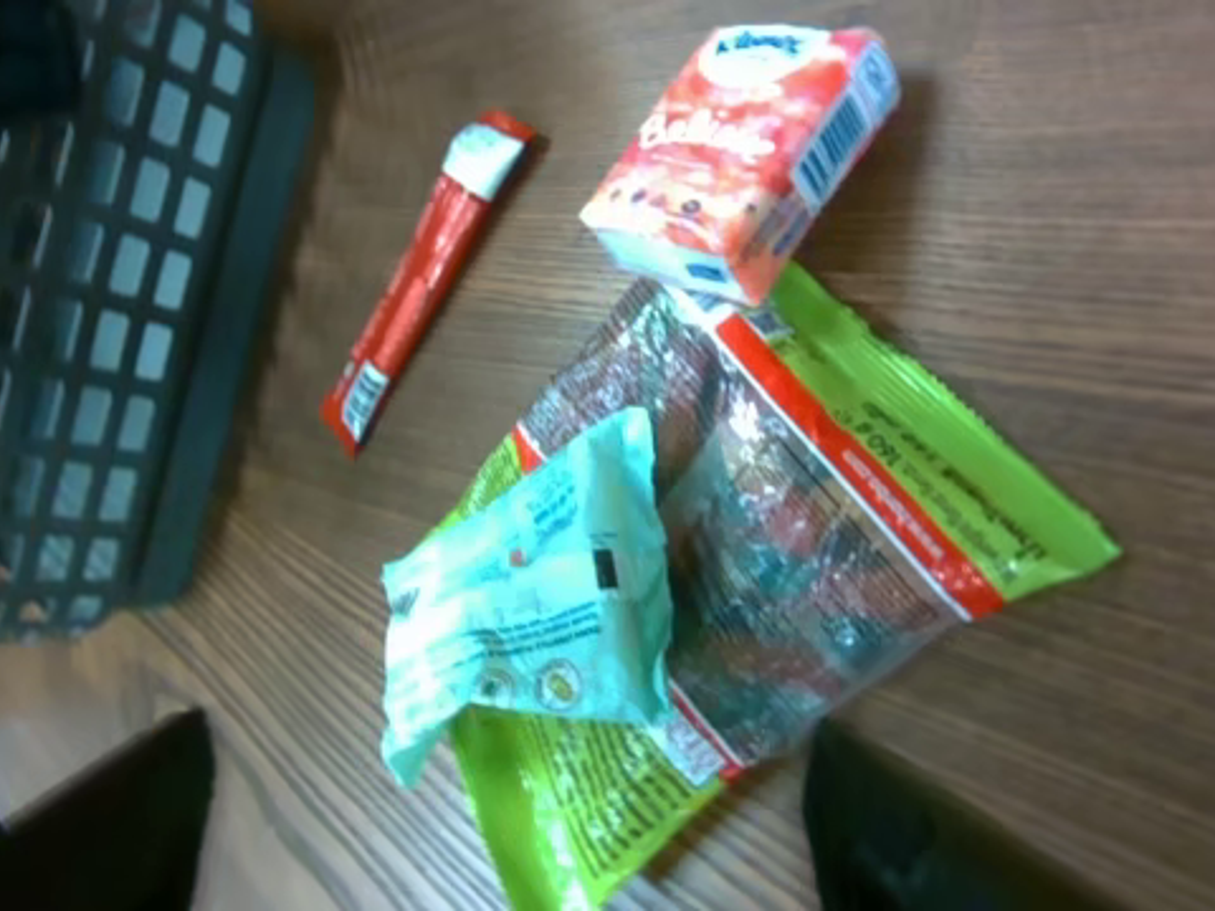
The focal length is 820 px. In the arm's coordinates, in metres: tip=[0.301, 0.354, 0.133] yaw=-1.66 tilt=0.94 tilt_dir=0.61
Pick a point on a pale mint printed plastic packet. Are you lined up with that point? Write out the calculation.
Pale mint printed plastic packet: pixel (530, 603)
Going straight down, the gripper lands at: (895, 702)
Gap right in the picture ≈ -0.069 m
Gap up in the picture ≈ 0.024 m
Picture right, in the arm's axes = (cos(yaw), sin(yaw)) = (cos(-1.66), sin(-1.66)) = (-0.089, -0.996)
Picture up, in the arm's axes = (-sin(yaw), cos(yaw)) = (0.996, -0.089)
Move = gap right × picture right + gap up × picture up = -0.069 × (-0.089, -0.996) + 0.024 × (0.996, -0.089) = (0.030, 0.067) m
Goal = tip + move = (0.301, 0.354) + (0.030, 0.067) = (0.331, 0.421) m
Length of the move = √(0.030² + 0.067²) = 0.073 m
Lined up (within 0.02 m)? 0.073 ≥ 0.02, so no
